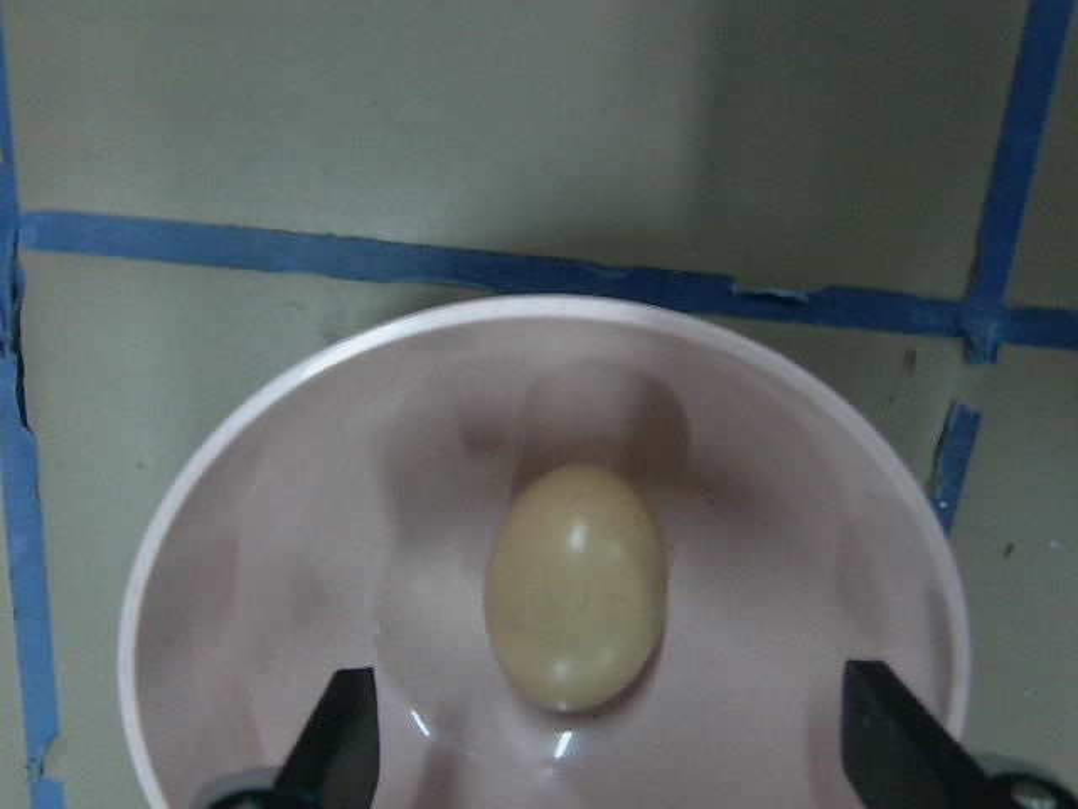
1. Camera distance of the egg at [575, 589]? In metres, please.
The camera depth at the egg at [575, 589] is 0.168 m.
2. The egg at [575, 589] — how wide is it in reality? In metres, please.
The egg at [575, 589] is approximately 0.041 m in width.
